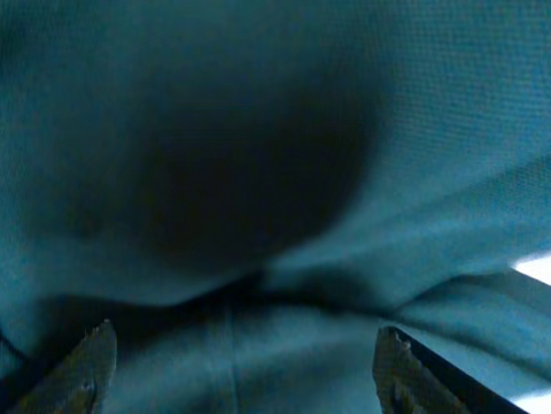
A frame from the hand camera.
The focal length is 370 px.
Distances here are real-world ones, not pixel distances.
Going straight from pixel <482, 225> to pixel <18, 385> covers 5.4 in.
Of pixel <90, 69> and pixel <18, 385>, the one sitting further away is pixel <90, 69>.
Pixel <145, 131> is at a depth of 4.5 in.
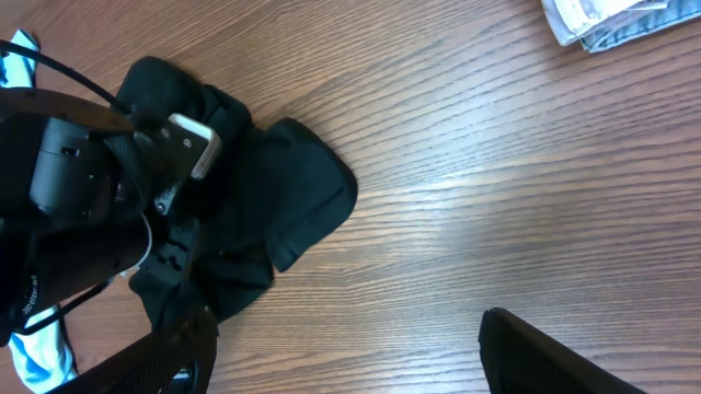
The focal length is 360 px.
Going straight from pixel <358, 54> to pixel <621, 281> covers 11.8 in.
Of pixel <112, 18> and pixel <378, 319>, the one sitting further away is pixel <112, 18>.
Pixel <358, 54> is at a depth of 13.6 in.
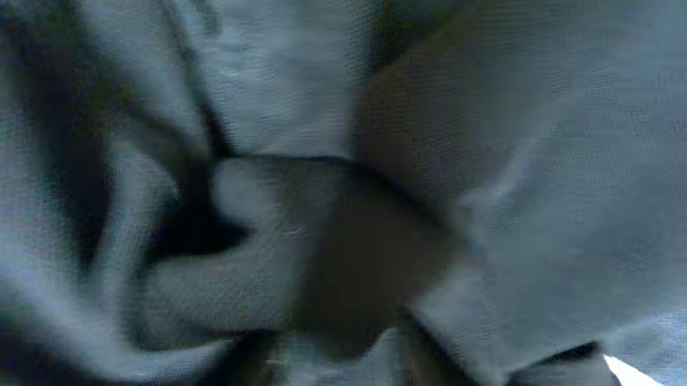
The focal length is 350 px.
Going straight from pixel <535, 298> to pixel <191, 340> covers 4.0 in.
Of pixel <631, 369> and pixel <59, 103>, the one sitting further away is pixel <631, 369>.
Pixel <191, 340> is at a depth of 3.7 in.
